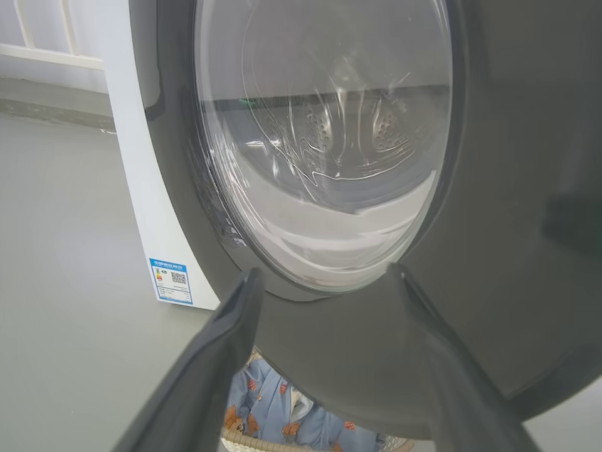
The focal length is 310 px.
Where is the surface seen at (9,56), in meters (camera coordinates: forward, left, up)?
(1.182, 1.087, 0.633)

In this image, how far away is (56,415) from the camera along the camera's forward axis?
479 millimetres

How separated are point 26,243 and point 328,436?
77.3cm

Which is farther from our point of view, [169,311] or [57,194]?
[57,194]

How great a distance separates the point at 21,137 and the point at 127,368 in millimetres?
1071

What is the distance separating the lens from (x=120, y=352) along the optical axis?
56.7cm

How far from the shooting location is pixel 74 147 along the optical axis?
3.698 ft

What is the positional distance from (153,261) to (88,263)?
0.261m

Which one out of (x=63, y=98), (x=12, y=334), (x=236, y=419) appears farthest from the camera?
(x=63, y=98)

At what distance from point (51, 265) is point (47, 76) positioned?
0.944 meters

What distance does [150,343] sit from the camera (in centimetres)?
58.6

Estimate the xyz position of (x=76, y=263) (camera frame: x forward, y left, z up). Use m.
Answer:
(0.717, 0.487, -0.081)

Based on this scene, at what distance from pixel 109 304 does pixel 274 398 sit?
406mm

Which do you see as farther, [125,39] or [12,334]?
[12,334]

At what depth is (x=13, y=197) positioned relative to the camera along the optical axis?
875mm

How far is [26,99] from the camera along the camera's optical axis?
3.737 ft

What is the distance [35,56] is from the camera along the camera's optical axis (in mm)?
1124

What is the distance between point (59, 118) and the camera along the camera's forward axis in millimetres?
1179

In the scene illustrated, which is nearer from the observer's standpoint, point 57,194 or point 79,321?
point 79,321

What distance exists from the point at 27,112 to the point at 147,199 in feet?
3.589

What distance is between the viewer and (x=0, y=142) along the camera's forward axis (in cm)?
109.7

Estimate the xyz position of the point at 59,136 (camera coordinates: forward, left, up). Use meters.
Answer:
(1.176, 0.872, 0.325)

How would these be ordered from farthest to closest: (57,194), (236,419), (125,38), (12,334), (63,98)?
1. (63,98)
2. (57,194)
3. (12,334)
4. (236,419)
5. (125,38)
